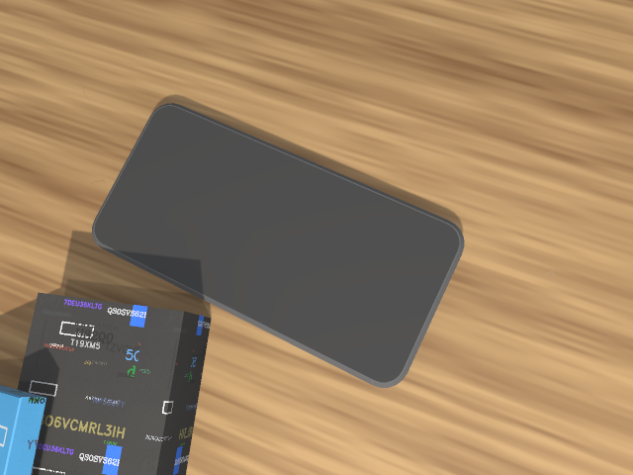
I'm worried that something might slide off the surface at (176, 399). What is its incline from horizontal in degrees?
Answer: Around 90 degrees
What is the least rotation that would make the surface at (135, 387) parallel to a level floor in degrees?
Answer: Around 0 degrees
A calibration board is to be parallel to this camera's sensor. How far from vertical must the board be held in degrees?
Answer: Around 76 degrees
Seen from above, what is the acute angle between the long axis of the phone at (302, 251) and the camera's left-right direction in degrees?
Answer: Around 26 degrees
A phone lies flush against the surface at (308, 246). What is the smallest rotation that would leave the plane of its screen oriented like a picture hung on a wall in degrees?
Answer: Around 90 degrees
